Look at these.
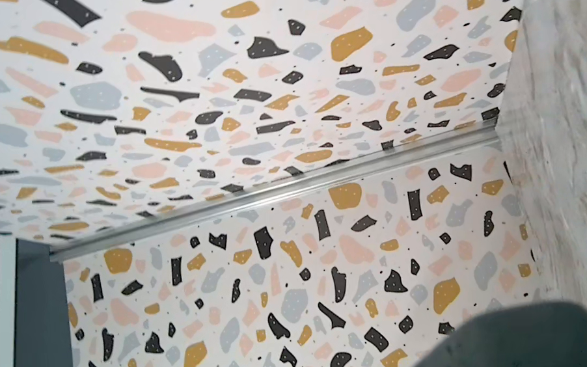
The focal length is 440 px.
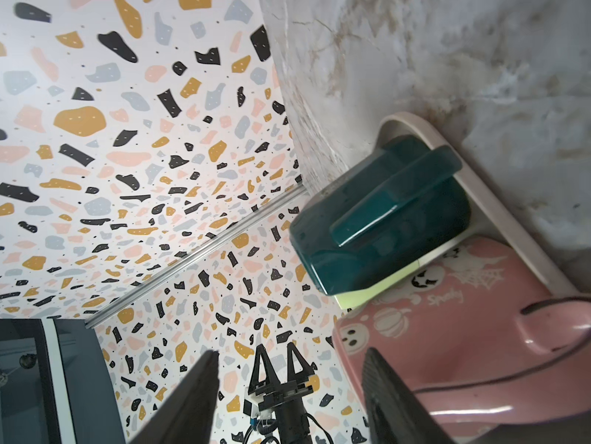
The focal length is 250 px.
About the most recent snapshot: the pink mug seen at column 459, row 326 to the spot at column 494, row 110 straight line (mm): 103
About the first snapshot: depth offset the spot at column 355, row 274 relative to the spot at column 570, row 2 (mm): 560
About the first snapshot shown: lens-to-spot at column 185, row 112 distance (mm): 595
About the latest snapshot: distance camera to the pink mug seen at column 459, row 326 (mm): 135
